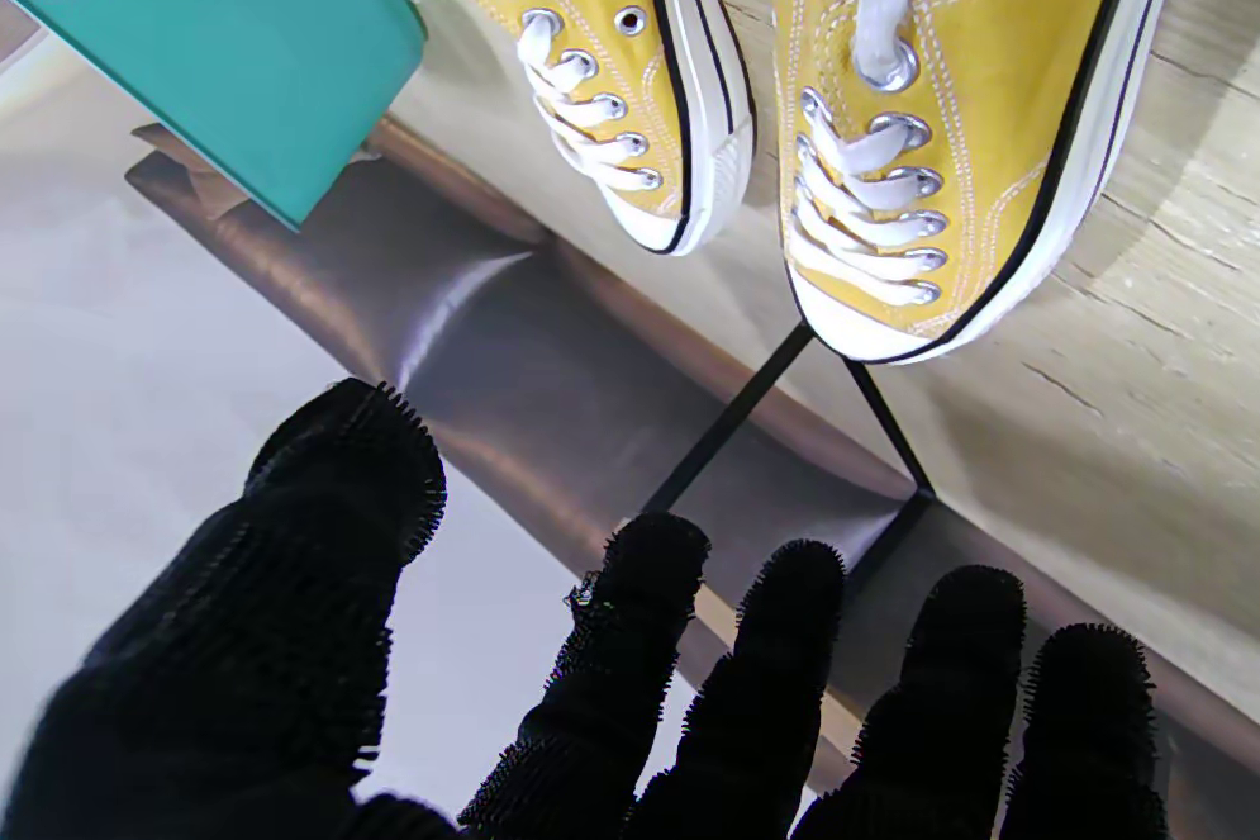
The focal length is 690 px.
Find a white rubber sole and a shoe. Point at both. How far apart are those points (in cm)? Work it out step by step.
White rubber sole: at (859, 337), depth ≈ 23.1 cm
Shoe: at (627, 46), depth ≈ 20.6 cm
Offset in the image plane ≈ 11.2 cm
Depth offset = 23.1 - 20.6 = 2.5 cm
Total distance = sqrt(offset in the image plane^2 + depth offset^2) = sqrt(11.2^2 + 2.5^2) = 11.5 cm
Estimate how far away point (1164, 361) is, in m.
0.221
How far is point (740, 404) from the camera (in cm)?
37.7
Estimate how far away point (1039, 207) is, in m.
0.155
